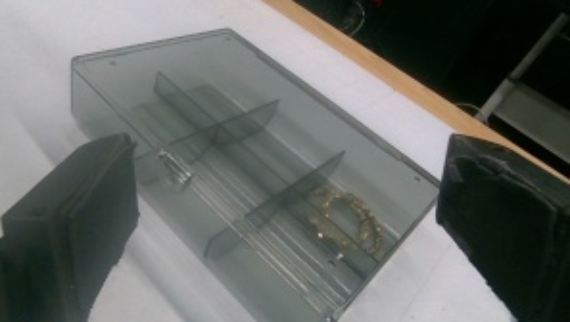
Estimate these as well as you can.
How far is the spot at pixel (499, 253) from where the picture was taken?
8.4 cm
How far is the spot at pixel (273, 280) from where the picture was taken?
16.8 cm
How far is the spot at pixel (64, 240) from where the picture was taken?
6.3 cm
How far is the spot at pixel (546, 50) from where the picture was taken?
142.4 cm
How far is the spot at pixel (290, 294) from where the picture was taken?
16.5 cm
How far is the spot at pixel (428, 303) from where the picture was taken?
23.9 cm
